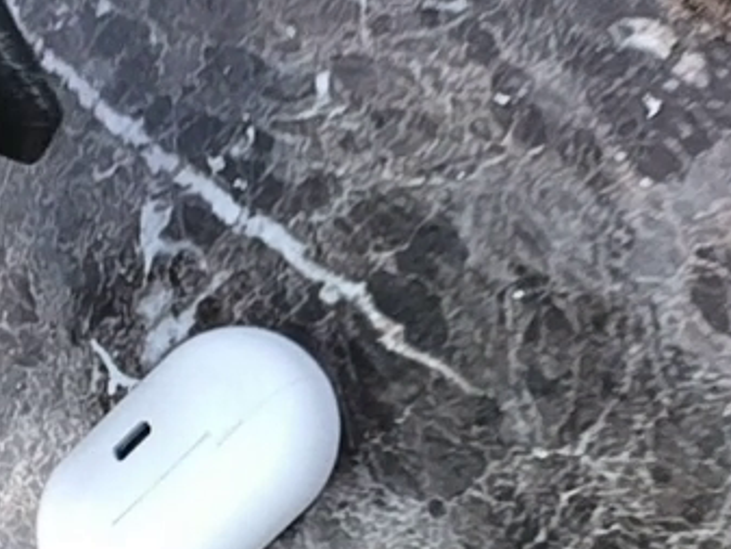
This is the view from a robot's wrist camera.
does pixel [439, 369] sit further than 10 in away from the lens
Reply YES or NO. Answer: NO
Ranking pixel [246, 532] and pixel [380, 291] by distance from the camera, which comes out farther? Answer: pixel [380, 291]
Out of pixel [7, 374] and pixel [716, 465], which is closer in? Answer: pixel [716, 465]
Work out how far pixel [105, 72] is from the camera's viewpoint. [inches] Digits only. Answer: 8.2
